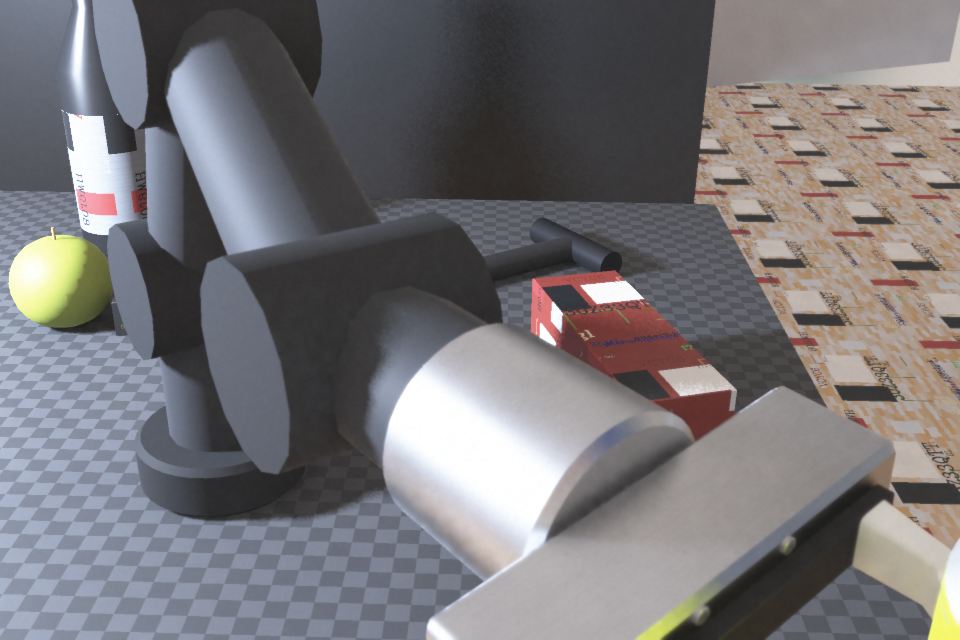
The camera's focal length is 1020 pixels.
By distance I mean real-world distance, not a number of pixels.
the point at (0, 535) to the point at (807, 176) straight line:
360.1 cm
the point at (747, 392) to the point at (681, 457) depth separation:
47.7 cm
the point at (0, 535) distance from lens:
60.2 cm
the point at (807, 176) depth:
380.8 cm
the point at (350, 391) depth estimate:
33.4 cm
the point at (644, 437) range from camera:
28.0 cm
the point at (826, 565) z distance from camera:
27.2 cm
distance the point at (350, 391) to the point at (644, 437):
10.3 cm
